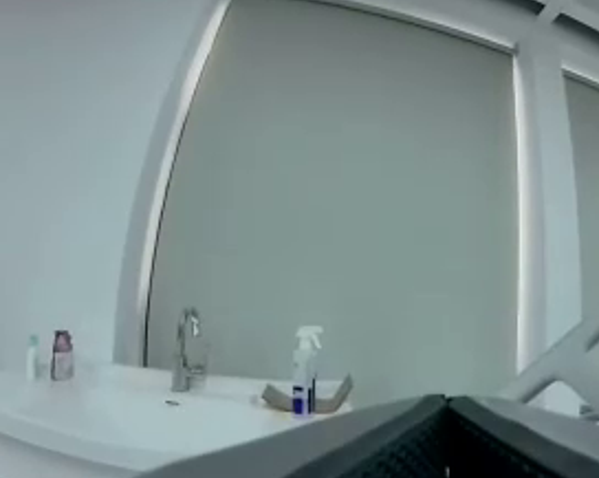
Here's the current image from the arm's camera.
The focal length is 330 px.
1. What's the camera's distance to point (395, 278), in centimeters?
Around 131.1 centimeters
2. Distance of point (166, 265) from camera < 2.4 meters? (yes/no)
Yes
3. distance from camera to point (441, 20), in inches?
Around 59.9 inches
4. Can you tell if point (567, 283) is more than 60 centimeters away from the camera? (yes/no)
Yes
